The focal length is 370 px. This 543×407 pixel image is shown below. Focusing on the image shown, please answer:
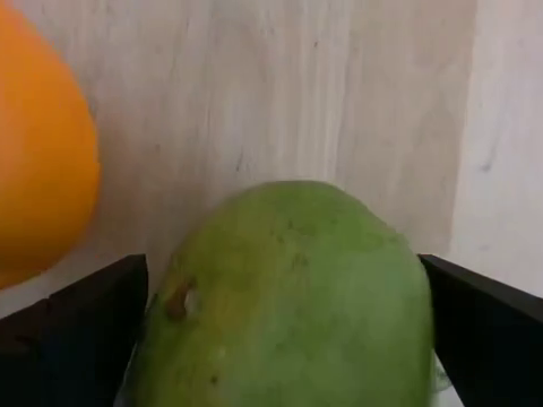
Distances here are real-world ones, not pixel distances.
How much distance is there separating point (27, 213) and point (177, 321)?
0.117 feet

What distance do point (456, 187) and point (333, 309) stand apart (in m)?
0.091

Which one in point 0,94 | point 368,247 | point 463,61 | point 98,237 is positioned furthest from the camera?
point 463,61

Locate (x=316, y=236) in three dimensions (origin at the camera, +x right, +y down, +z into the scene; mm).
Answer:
(9, 7, 77)

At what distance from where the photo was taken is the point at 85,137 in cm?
7.6

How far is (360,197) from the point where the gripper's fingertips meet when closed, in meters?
0.042

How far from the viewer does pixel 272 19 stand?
0.396 feet

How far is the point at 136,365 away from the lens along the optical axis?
0.080m

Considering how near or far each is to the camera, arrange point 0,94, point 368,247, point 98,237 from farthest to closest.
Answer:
point 98,237, point 368,247, point 0,94

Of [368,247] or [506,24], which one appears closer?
[368,247]

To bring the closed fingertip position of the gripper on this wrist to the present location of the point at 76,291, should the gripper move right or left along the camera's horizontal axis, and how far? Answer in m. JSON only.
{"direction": "left", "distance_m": 0.044}

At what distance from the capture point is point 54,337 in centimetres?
6.0

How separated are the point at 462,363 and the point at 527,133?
0.325 feet

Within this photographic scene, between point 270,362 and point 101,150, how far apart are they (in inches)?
3.31

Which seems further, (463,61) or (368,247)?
(463,61)

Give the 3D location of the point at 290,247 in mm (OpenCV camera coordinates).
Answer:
(4, 9, 75)

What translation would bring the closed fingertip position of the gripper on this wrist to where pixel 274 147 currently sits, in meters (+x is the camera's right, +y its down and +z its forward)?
(-0.001, -0.038, 0.014)

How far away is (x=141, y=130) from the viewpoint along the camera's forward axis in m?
0.114

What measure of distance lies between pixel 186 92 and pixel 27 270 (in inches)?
2.74

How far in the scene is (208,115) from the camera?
0.388 ft

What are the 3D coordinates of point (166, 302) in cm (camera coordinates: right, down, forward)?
(-2.3, 2.2, 7.8)

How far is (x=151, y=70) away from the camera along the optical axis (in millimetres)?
114

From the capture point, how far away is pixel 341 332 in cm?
7.1

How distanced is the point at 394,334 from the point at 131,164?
0.089 m

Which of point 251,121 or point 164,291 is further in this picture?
point 251,121

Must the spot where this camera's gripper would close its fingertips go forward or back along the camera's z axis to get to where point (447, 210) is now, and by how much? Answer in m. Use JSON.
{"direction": "forward", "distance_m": 0.029}

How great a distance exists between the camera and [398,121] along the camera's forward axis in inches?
5.21
